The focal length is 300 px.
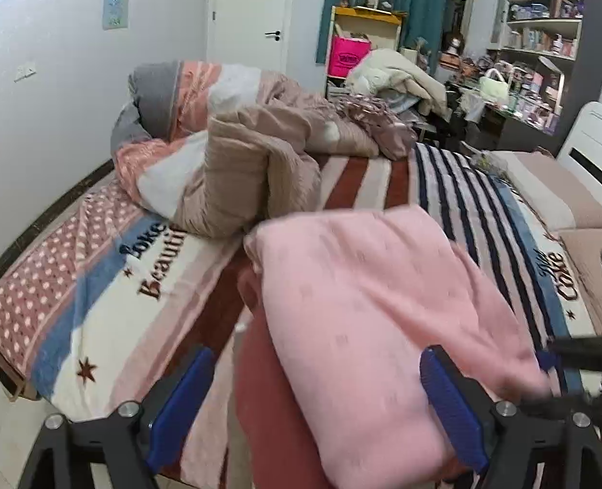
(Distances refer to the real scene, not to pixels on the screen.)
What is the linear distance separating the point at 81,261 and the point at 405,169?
1051 mm

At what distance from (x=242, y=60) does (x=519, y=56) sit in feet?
8.850

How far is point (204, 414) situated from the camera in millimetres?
344

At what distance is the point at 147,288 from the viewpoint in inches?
19.72

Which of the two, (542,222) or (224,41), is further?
(224,41)

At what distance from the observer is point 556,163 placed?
1.068 m

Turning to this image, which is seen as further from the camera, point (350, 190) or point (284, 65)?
point (284, 65)

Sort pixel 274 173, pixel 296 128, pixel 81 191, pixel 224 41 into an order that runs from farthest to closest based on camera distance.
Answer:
1. pixel 224 41
2. pixel 81 191
3. pixel 296 128
4. pixel 274 173

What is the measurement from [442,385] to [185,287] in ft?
1.651

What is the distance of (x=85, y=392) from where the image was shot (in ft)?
1.073

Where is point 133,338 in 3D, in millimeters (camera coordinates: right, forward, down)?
(-280, 417, 149)

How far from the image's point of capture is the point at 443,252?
7.72 inches

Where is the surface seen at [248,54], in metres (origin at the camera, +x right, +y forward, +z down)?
(-0.591, 2.691, -2.060)

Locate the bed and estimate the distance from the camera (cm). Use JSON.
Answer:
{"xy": [92, 308], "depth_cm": 44.3}

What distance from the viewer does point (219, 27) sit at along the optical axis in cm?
252.2

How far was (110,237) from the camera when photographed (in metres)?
0.591

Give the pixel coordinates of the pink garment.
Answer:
(382, 328)

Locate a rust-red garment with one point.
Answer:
[271,429]

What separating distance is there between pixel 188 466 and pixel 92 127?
88.95 inches

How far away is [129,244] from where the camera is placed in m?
0.586
